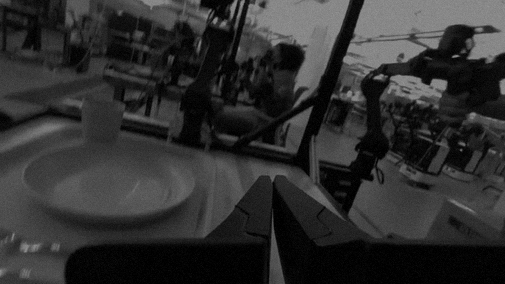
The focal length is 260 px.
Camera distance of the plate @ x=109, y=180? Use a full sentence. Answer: The estimated depth of the plate @ x=109, y=180 from the camera is 17.4 inches.
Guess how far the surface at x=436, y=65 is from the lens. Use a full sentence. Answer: The surface at x=436, y=65 lies at roughly 26.5 inches from the camera.
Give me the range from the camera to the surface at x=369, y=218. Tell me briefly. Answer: The surface at x=369, y=218 sits 102.7 inches from the camera.
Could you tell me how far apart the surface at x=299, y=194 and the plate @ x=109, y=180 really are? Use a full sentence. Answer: The distance of the surface at x=299, y=194 from the plate @ x=109, y=180 is about 17.7 inches.
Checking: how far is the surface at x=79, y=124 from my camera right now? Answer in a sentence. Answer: The distance between the camera and the surface at x=79, y=124 comes out to 25.5 inches.
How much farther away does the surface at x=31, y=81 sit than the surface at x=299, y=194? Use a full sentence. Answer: The distance from the camera to the surface at x=31, y=81 exceeds that to the surface at x=299, y=194 by 135.2 inches.
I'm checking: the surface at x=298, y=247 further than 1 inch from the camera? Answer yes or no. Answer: yes
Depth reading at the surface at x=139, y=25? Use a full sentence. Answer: Measured from the camera, the surface at x=139, y=25 is 185.4 inches away.
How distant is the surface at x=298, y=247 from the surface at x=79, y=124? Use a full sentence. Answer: The distance from the surface at x=79, y=124 to the surface at x=298, y=247 is 29.3 inches.
